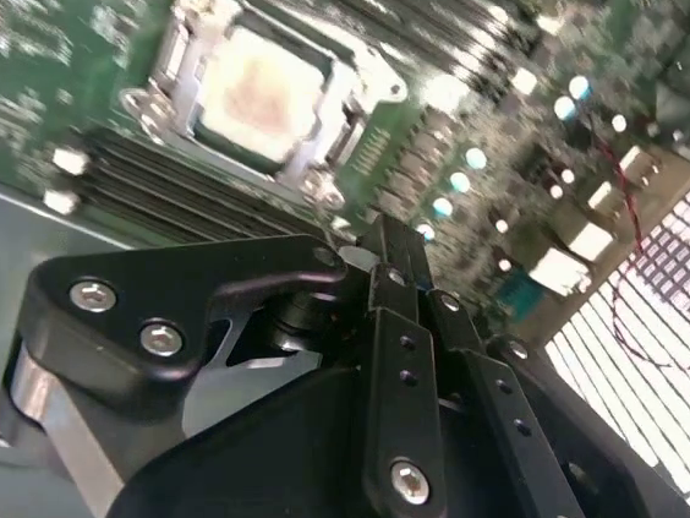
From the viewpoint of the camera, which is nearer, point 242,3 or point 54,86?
point 242,3

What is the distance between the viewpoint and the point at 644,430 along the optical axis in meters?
0.17

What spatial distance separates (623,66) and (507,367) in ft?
0.55

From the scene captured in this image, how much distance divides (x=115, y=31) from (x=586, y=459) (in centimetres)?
21.6

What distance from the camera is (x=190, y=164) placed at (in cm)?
22.1

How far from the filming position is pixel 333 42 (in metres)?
0.20

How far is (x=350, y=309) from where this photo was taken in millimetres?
115

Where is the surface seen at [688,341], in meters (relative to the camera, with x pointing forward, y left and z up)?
(0.164, -0.120, -0.029)

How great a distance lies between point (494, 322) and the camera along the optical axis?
25.7 centimetres

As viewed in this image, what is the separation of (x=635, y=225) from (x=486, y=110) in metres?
0.08

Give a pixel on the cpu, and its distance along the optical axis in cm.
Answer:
(261, 93), 19.9 cm

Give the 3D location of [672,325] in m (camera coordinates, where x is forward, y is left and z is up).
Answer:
(0.172, -0.120, -0.024)

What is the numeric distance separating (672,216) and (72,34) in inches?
9.91

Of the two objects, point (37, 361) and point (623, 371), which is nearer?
point (37, 361)

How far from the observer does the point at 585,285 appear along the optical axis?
21.9 centimetres

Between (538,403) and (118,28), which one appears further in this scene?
(118,28)

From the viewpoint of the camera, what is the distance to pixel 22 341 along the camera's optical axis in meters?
0.07

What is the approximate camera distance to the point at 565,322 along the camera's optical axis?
222 mm
